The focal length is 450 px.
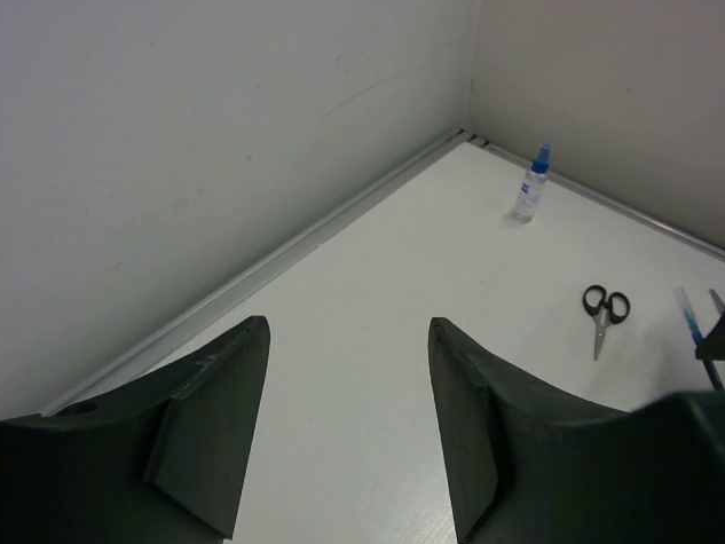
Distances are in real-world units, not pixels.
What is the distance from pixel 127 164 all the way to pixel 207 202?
0.370 feet

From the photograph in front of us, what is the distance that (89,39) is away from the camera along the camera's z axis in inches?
14.78

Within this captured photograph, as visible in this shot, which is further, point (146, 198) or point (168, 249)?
point (168, 249)

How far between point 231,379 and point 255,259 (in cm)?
57.7

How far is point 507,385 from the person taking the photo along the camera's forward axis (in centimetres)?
8.6

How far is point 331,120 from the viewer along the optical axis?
63.8 cm

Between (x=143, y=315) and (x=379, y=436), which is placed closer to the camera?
(x=379, y=436)

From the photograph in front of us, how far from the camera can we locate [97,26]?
1.229 feet

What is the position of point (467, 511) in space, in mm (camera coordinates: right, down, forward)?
(23, 52, 95)

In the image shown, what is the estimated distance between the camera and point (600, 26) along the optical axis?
659 mm

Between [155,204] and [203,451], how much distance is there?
0.469m

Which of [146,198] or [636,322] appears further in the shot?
[636,322]

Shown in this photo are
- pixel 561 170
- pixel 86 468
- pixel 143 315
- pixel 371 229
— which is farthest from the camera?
pixel 561 170

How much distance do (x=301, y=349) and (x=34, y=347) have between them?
11.45 inches

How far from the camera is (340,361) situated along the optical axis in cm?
52.8

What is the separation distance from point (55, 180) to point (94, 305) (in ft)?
0.527

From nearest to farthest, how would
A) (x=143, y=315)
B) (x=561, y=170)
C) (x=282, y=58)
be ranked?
(x=282, y=58) → (x=143, y=315) → (x=561, y=170)

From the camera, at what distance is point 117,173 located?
451mm

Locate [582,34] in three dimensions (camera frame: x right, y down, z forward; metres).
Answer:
(0.337, -0.364, 0.682)

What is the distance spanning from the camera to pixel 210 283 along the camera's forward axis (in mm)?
628

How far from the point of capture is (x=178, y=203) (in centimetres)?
52.4

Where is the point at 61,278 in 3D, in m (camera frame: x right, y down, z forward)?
(-0.317, 0.007, 0.466)

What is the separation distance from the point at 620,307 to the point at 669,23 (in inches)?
15.48
